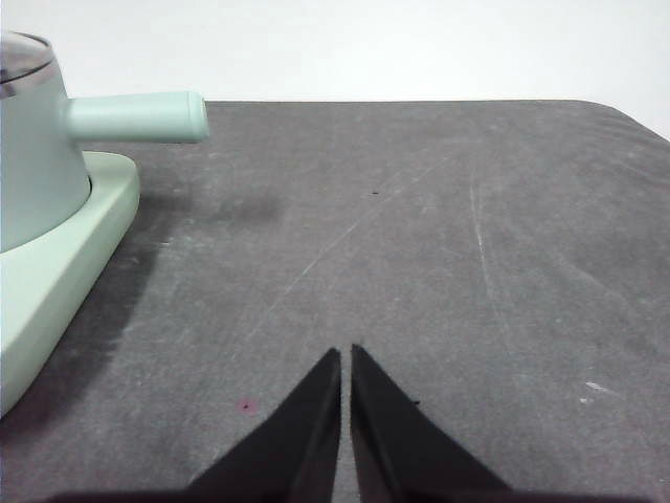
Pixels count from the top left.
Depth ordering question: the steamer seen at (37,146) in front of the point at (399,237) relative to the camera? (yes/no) Yes.
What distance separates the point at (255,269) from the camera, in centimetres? 34.5 cm.
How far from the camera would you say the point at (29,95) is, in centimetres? 25.3 cm.
